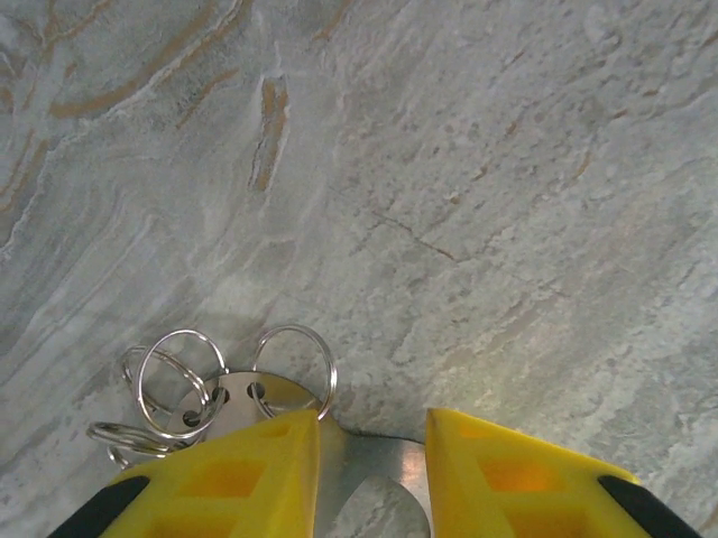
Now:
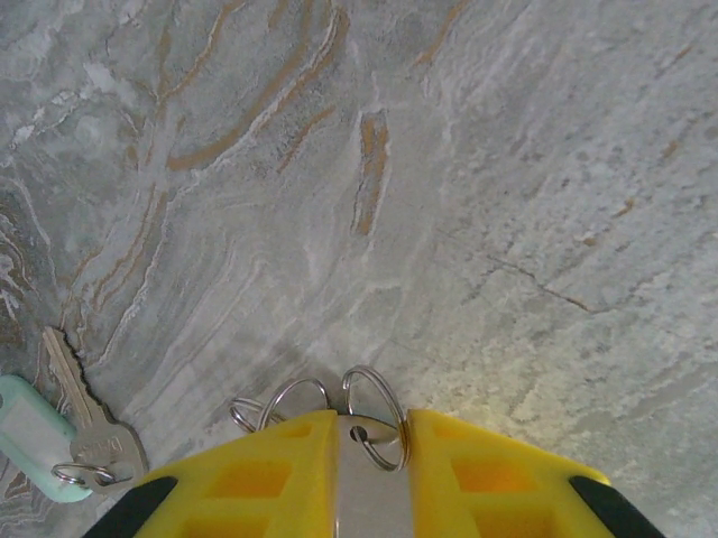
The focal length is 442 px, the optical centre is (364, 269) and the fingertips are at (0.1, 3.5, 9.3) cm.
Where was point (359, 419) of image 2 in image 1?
[258, 375]
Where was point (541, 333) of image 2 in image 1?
[417, 281]
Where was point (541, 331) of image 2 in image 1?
[417, 279]
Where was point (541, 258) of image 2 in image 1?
[417, 214]
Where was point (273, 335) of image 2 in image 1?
[161, 293]
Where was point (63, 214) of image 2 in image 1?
out of view
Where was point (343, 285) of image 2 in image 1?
[239, 239]
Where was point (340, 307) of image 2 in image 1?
[234, 261]
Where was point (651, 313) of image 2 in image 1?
[500, 260]
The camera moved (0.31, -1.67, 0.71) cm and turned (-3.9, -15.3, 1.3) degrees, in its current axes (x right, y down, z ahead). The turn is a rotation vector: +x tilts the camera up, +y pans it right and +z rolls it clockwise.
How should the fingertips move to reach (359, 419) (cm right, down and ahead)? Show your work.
Match in image 1: (258, 375)
Lens distortion: small
Without the rotation = (258, 375) rotated by (3.9, 15.3, -1.3) degrees = (381, 342)
Shift in y = 342 - 419 = -77 px
Pixels from centre = 342 - 269 = 73 px
Depth = (focal length · move down - pixels from centre · move ahead) / shift = (442 · (-1.67) - 73 · 0.71) / (-77) = (-738.14 - 51.83) / (-77) = -789.97 / (-77) = 10.3 cm
Right of the camera = (x - centre x) · depth / focal length = (359 - 364) · 10.3 / 442 = -0.1 cm
Down from the camera = (y - centre y) · depth / focal length = (419 - 269) · 10.3 / 442 = 3.5 cm
From the fingertips = (right, down, depth) - fingertips = (-0.1, 3.5, 10.3) - (0.1, 3.5, 9.3) = (-0.2, 0.0, 1.0) cm
Would closing now pinch that exact spot? maybe
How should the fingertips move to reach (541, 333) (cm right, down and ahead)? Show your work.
Match in image 1: (417, 281)
Lens distortion: small
Without the rotation = (417, 281) rotated by (3.9, 15.3, -1.3) degrees = (544, 248)
Shift in y = 248 - 333 = -85 px
Pixels from centre = 248 - 269 = -21 px
Depth = (focal length · move down - pixels from centre · move ahead) / shift = (442 · (-1.67) - (-21) · 0.71) / (-85) = (-738.14 - (-14.91)) / (-85) = -723.23 / (-85) = 8.5 cm
Right of the camera = (x - centre x) · depth / focal length = (541 - 364) · 8.5 / 442 = 3.4 cm
Down from the camera = (y - centre y) · depth / focal length = (333 - 269) · 8.5 / 442 = 1.2 cm
From the fingertips = (right, down, depth) - fingertips = (3.4, 1.2, 8.5) - (0.1, 3.5, 9.3) = (3.3, -2.3, -0.8) cm
Would closing now pinch that exact spot? no
